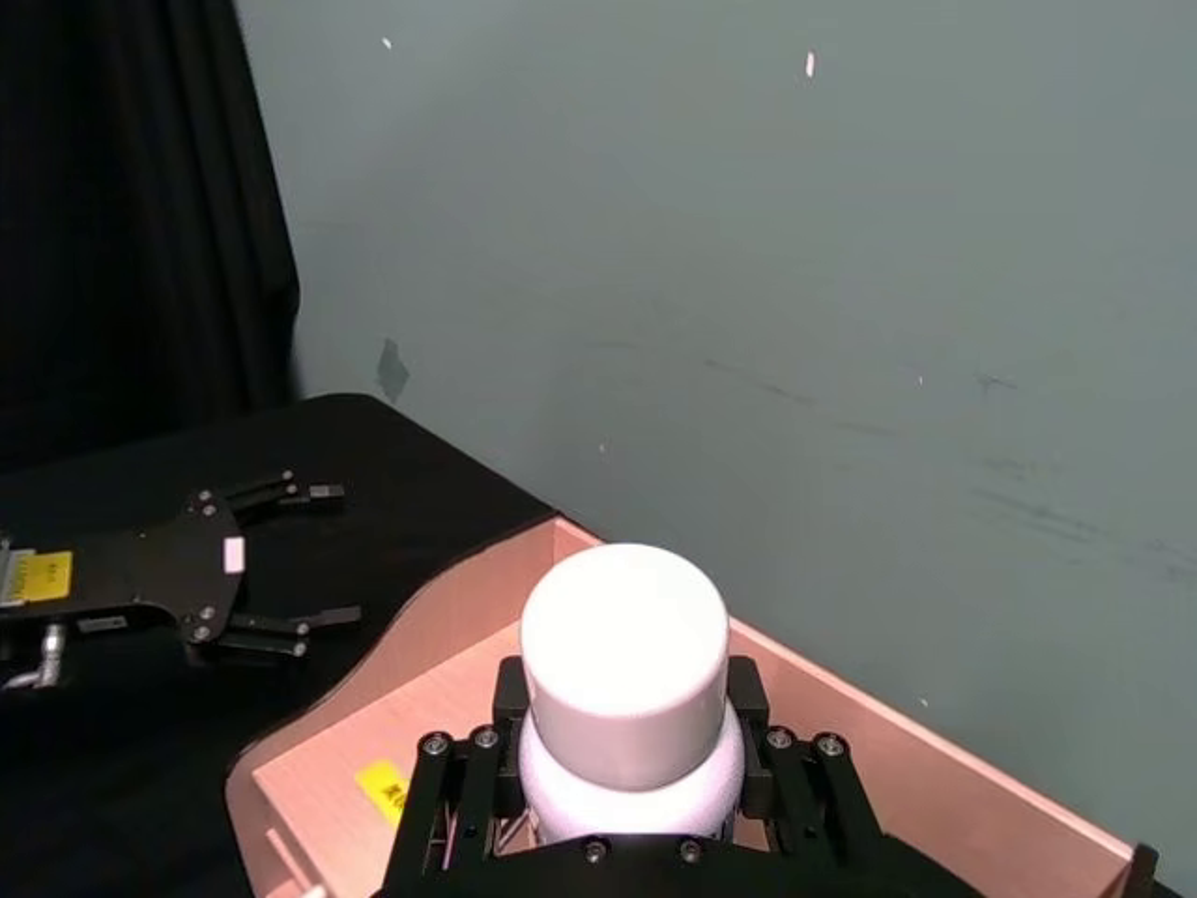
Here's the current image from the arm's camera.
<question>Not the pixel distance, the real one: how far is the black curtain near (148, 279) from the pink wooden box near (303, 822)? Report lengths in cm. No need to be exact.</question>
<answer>roughly 83 centimetres</answer>
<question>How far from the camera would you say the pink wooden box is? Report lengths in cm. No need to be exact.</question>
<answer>roughly 29 centimetres</answer>
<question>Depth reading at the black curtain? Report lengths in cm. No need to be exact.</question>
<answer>roughly 89 centimetres</answer>
